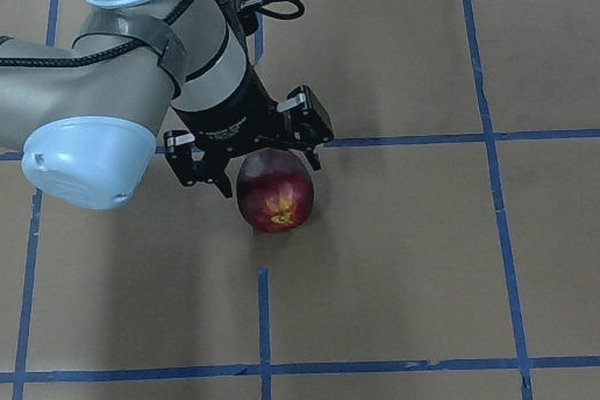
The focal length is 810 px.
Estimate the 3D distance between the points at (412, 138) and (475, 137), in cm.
6.7
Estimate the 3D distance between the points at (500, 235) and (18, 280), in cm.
49.6
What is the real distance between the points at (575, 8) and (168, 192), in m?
0.513
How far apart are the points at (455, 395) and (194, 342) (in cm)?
25.4
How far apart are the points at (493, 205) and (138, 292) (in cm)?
37.6
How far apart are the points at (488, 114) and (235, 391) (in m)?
0.401
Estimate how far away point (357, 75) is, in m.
0.912
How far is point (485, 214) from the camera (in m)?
0.836
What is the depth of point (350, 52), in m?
0.929
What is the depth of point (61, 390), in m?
0.788
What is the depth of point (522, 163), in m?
0.861
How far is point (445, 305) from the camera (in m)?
0.803
